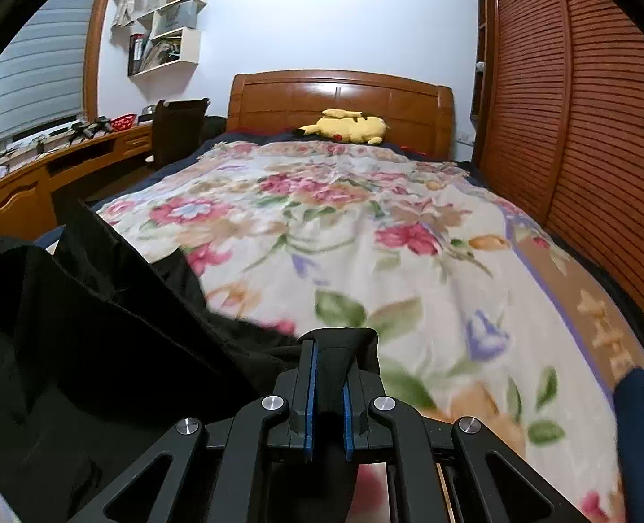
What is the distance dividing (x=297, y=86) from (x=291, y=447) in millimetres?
1794

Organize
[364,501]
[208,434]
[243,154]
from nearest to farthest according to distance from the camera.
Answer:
1. [208,434]
2. [364,501]
3. [243,154]

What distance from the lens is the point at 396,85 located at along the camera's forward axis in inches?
53.78

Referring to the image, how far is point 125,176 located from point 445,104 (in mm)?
1911

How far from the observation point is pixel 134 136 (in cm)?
126.5

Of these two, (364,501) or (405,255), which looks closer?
(364,501)

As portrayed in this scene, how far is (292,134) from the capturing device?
136.0 centimetres

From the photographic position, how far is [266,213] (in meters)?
0.585

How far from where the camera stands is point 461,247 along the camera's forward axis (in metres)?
0.467

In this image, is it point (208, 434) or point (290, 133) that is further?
point (290, 133)

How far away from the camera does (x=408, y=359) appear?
25.5 cm

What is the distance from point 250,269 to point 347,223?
0.225 meters

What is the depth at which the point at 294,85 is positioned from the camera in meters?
1.456

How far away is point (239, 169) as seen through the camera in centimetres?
98.8

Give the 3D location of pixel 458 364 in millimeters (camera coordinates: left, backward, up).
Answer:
(-140, -247, -104)

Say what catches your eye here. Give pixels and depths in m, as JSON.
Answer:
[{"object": "floral blanket", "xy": [397, 252], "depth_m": 0.441}]

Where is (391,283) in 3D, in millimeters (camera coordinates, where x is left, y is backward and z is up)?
(-93, -367, -29)

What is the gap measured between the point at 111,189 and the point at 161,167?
334mm
